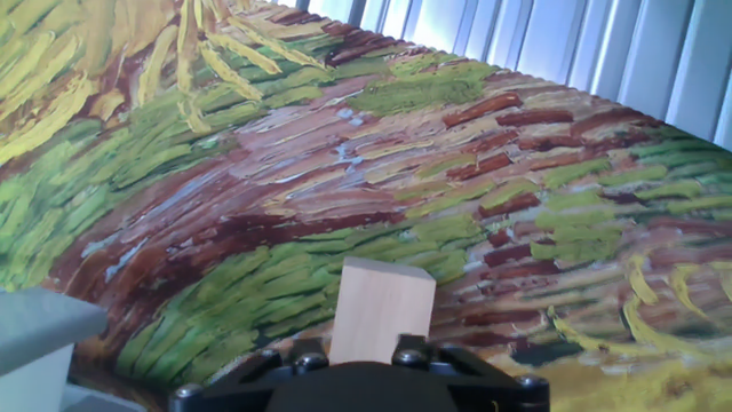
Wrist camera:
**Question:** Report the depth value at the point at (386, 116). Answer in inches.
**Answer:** 15.0 in

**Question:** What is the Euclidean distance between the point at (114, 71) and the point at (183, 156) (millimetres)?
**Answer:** 79 mm

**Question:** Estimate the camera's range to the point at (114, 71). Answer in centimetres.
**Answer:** 37.8 cm

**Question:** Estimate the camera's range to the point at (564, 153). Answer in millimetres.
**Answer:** 384 mm

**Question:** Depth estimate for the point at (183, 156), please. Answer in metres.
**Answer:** 0.379 m

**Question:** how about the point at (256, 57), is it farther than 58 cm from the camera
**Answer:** no

